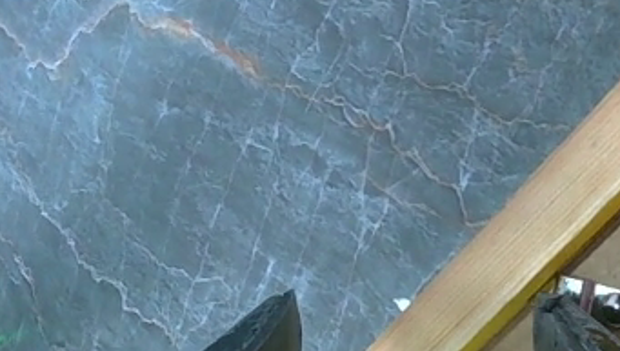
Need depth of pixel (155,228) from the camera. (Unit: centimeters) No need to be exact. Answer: Depth: 25 centimeters.
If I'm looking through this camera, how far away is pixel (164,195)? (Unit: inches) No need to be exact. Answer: Depth: 10 inches.
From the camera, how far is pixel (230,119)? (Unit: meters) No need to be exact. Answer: Somewhere near 0.23 meters.
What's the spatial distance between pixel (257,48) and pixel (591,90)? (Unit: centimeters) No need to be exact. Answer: Roughly 10 centimeters in a straight line.
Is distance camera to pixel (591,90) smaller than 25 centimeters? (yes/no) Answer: yes
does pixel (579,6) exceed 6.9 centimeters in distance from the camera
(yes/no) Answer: yes
